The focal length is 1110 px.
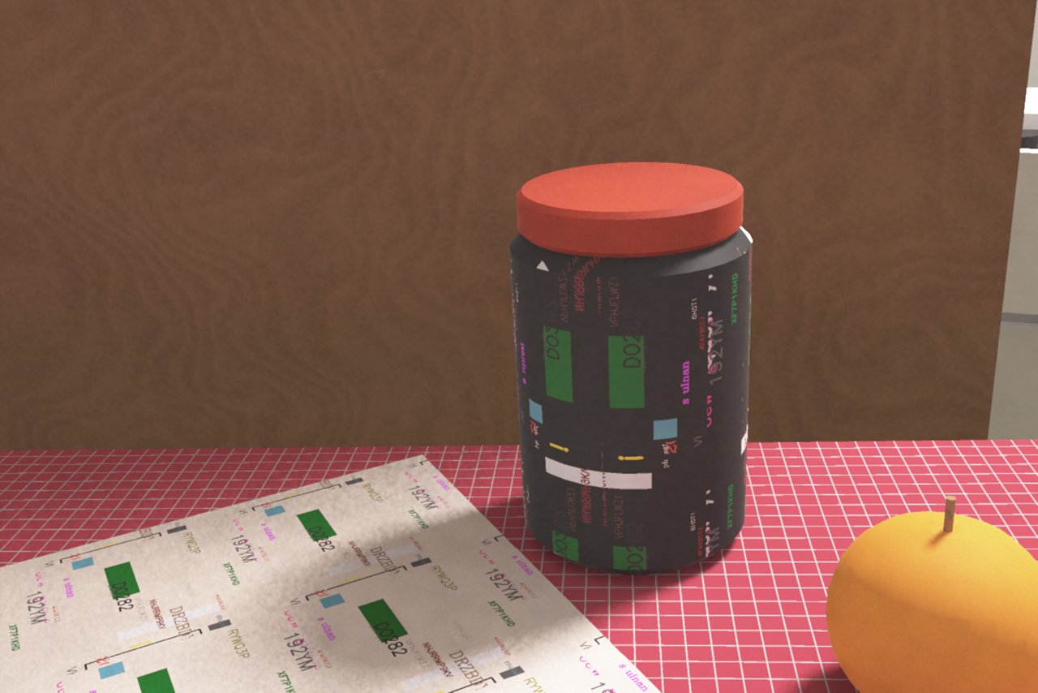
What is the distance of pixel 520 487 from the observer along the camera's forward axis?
45.9 centimetres

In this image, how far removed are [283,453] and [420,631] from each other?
0.519 ft

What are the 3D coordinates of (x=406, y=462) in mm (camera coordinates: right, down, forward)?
(-49, 51, 485)

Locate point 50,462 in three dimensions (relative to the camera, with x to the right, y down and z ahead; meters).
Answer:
(-0.213, 0.053, 0.504)

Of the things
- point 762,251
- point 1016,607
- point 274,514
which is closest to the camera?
point 1016,607

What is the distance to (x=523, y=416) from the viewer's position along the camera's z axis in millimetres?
397

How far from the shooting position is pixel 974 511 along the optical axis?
0.423m

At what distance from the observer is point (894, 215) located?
22.15 inches

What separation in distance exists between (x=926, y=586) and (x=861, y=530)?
0.412 ft

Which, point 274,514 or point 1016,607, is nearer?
point 1016,607

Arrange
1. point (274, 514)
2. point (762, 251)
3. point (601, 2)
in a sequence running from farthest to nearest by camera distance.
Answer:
1. point (762, 251)
2. point (601, 2)
3. point (274, 514)

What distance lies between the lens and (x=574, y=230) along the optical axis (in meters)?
0.351

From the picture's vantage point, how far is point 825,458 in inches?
18.46

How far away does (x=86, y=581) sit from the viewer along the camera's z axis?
408mm

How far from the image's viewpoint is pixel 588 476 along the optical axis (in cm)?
37.8

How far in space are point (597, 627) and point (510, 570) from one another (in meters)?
0.046

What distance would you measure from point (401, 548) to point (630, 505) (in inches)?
3.73

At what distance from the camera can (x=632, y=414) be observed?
365mm

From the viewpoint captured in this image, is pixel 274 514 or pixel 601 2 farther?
pixel 601 2

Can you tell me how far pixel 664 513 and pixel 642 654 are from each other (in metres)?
0.050

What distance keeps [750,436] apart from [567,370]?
0.274 m

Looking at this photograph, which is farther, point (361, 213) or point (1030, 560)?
point (361, 213)

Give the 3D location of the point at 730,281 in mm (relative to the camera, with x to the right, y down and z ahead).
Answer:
(69, -21, 362)
